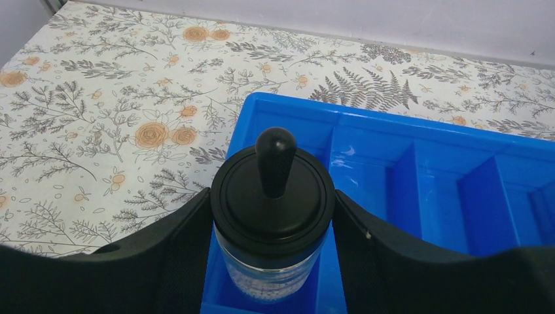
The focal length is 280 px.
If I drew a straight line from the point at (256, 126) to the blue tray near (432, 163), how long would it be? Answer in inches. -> 7.8 inches
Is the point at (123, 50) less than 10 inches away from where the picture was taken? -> no
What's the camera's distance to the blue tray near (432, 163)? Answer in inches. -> 12.2 inches
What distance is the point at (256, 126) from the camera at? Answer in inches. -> 11.4 inches
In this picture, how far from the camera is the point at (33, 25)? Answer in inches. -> 18.1 inches
